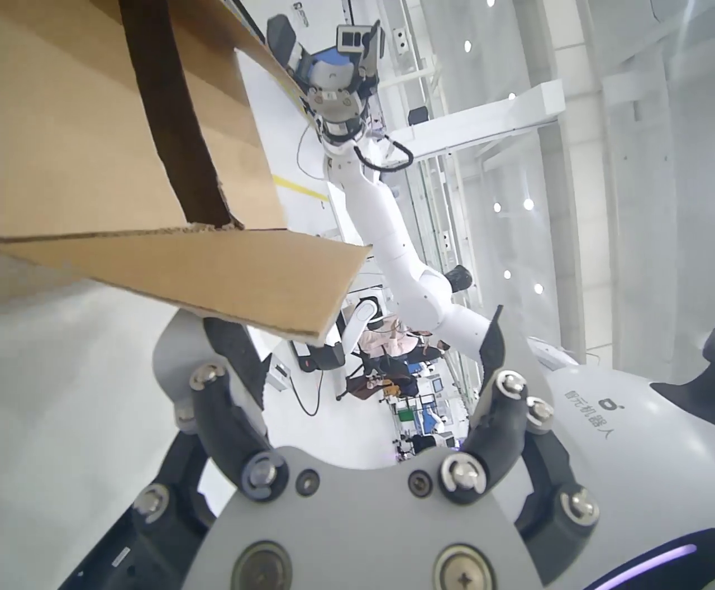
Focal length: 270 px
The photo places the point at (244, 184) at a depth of 28 centimeters.
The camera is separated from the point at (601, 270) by 623 centimeters.
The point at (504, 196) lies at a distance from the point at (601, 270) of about 304 centimeters.
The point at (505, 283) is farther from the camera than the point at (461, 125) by 141 centimeters.
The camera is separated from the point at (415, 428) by 581 centimeters.
